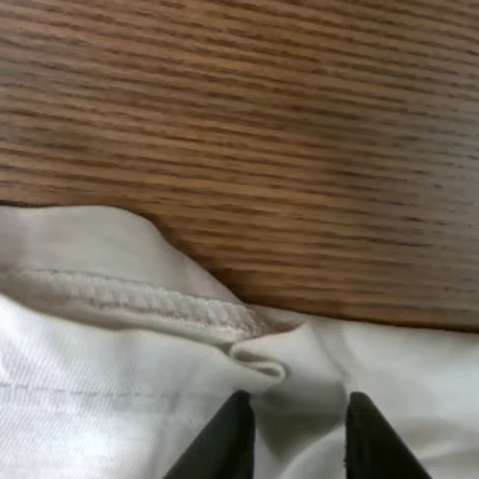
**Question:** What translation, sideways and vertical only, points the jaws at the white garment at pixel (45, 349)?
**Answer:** Left 4.8 centimeters, up 1.5 centimeters

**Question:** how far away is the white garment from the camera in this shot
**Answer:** 9.0 centimeters

